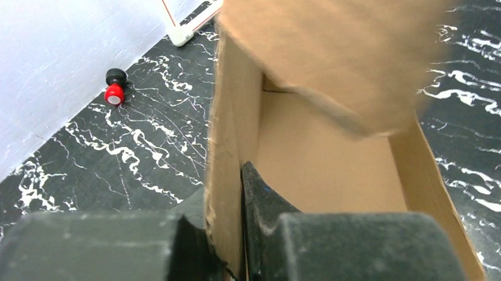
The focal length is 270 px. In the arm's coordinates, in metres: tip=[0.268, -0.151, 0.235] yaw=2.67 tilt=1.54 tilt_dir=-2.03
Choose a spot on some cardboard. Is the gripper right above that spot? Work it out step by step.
Cardboard: pixel (278, 124)
Where the gripper would land: (283, 259)
Error right in the picture ≈ 0.011 m
Error up in the picture ≈ 0.163 m
Picture right, in the arm's axes = (cos(yaw), sin(yaw)) = (cos(2.67), sin(2.67)) = (-0.891, 0.454)
Picture up, in the arm's axes = (-sin(yaw), cos(yaw)) = (-0.454, -0.891)
Move = error right * picture right + error up * picture up = 0.011 * (-0.891, 0.454) + 0.163 * (-0.454, -0.891) = (-0.084, -0.140) m
Goal = tip + move = (0.268, -0.151) + (-0.084, -0.140) = (0.184, -0.291) m
Distance to move = sqrt((-0.084)^2 + (-0.140)^2) = 0.163 m
Lined up (within 0.02 m)? 0.163 >= 0.02, so no
